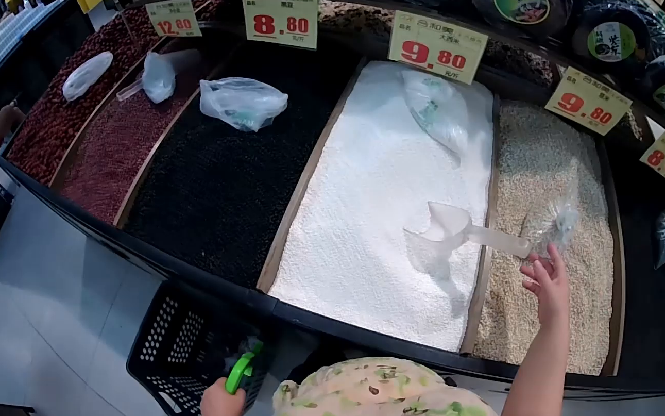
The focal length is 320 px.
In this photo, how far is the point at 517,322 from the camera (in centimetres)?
54.0

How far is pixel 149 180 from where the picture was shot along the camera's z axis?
26.95 inches

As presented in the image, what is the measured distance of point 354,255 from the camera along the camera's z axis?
58.0 centimetres

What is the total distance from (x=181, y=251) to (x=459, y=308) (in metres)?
0.587

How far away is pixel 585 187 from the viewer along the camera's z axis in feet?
2.046

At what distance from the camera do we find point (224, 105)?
696 millimetres

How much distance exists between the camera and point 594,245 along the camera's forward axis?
1.943ft

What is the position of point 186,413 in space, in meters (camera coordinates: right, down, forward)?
(-0.446, 0.602, 0.717)

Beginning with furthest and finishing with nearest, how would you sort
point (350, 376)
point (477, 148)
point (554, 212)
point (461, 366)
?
1. point (477, 148)
2. point (554, 212)
3. point (461, 366)
4. point (350, 376)

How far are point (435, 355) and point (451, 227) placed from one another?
256mm

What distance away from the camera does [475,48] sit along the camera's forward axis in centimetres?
59.7

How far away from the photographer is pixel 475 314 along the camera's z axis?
20.40 inches

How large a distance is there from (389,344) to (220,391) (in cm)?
32.9

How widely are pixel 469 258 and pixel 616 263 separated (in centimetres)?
44.8

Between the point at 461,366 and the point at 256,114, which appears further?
the point at 256,114

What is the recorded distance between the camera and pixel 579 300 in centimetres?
53.6

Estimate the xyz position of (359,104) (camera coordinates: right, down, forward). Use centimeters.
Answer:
(6.4, -25.9, 75.5)

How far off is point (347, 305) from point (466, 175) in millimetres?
374

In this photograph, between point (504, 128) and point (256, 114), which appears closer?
point (256, 114)

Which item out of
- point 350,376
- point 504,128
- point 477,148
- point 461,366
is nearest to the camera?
point 350,376

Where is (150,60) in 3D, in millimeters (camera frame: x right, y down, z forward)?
(-595, -479, 818)

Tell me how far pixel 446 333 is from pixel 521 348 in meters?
0.178

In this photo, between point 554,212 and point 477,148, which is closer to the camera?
point 554,212
